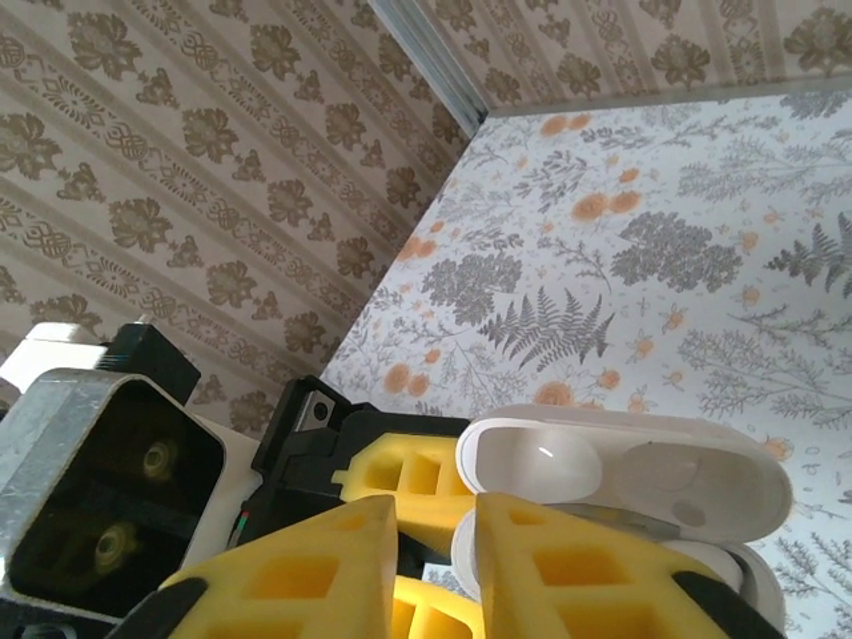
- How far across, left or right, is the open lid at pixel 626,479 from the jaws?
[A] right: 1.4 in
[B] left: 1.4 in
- [A] right: 1.4 in
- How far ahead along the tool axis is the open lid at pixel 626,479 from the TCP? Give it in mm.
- 6 mm
